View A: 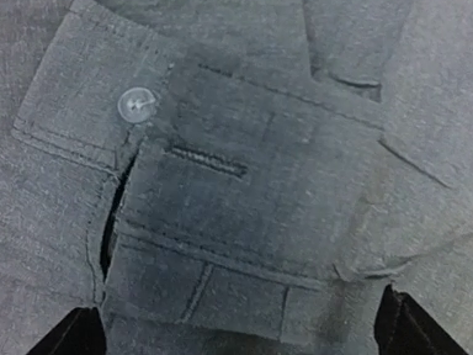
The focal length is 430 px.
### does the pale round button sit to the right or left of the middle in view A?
left

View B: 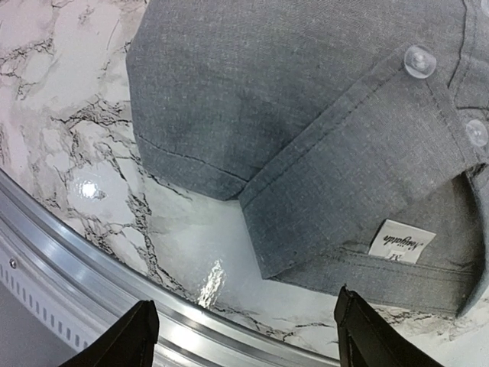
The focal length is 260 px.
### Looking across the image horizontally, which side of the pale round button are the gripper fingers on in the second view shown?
left

